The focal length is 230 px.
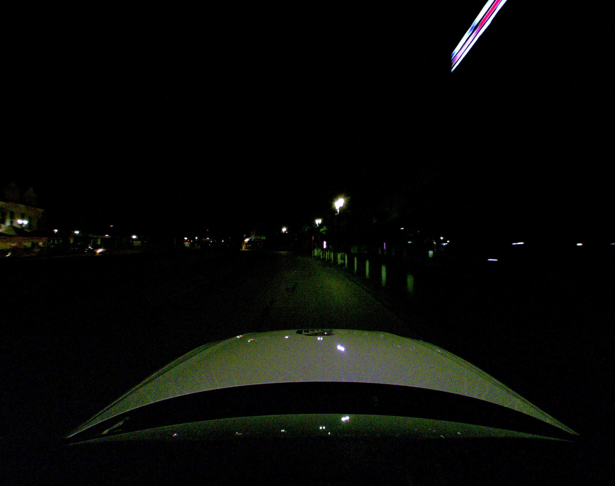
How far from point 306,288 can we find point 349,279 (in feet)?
8.28

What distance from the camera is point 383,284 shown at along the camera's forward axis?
24.9 feet

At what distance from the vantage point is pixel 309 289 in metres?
7.84

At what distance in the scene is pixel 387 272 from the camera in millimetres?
11363

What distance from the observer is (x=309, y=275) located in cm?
1153

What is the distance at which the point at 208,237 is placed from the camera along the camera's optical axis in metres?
66.2

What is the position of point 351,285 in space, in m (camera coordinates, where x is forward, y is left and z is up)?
(8.56, -1.46, -1.62)

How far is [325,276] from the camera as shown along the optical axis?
35.6 ft

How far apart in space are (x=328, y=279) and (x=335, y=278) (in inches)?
23.0

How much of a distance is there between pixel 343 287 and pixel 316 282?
5.02ft

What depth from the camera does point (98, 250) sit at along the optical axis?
4992 cm

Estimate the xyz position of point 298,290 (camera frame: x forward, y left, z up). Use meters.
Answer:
(7.68, 0.43, -1.62)

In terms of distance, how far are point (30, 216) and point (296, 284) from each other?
52372 millimetres

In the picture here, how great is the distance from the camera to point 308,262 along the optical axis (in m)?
18.7

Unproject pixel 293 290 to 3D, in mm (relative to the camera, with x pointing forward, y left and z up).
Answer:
(7831, 608, -1626)

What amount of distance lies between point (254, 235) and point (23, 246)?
4772 cm

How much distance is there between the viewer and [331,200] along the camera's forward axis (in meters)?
33.3
